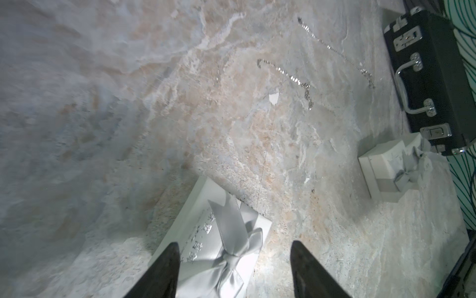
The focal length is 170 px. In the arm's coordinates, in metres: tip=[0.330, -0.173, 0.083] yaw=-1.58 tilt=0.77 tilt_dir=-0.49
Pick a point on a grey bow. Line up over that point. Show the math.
Grey bow: at (231, 258)
Going straight down, the gripper lands at: (215, 231)
Gap right in the image ~ 0.012 m
Gap up in the image ~ -0.019 m
Image right, in the arm's axes = (cos(yaw), sin(yaw)) = (cos(-1.58), sin(-1.58)) = (-0.009, -1.000)
Image up, in the arm's axes = (-sin(yaw), cos(yaw)) = (1.000, -0.009)
Move = gap right * image right + gap up * image up = 0.012 * (-0.009, -1.000) + (-0.019) * (1.000, -0.009) = (-0.019, -0.012) m
Target = tip + move = (0.330, -0.173) + (-0.019, -0.012) = (0.311, -0.185) m
Distance to move = sqrt((-0.019)**2 + (-0.012)**2) = 0.022 m
Already lined up (within 0.02 m)? 0.022 >= 0.02, so no
